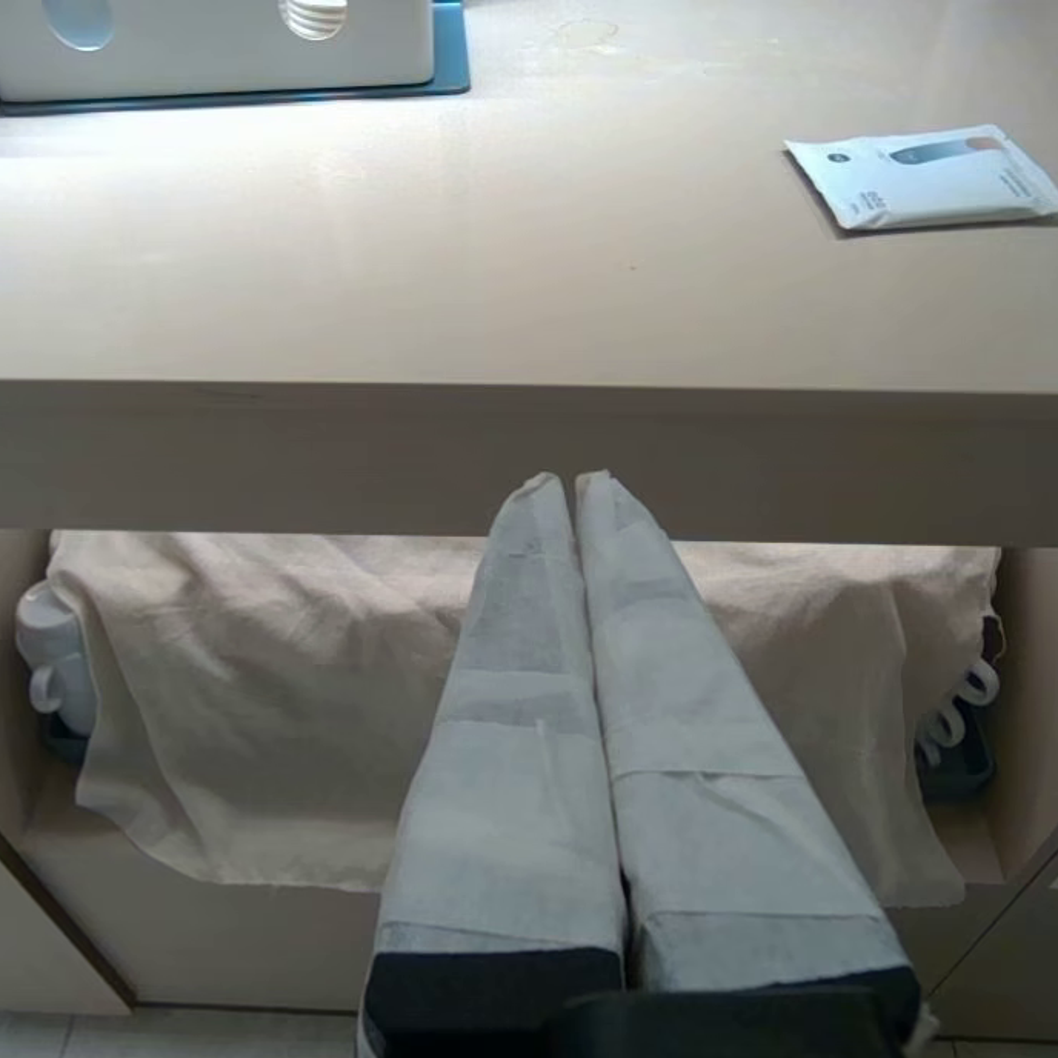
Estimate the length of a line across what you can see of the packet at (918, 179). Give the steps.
Physical size ~ 12.0 cm
Endpoints: (817, 188), (1041, 170)
Apparent size = sqrt((1041 - 817)**2 + (188 - 170)**2) = 225 px
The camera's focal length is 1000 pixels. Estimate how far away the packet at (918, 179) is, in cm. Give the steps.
Distance = focal length * physical size / apparent size = 1000 * 12.0 / 225 = 53.3 cm
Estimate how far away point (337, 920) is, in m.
0.875
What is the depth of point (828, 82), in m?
0.620
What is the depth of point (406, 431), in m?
0.441
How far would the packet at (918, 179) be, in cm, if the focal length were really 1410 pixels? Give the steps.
Distance = focal length * physical size / apparent size = 1410 * 12.0 / 225 = 75.2 cm
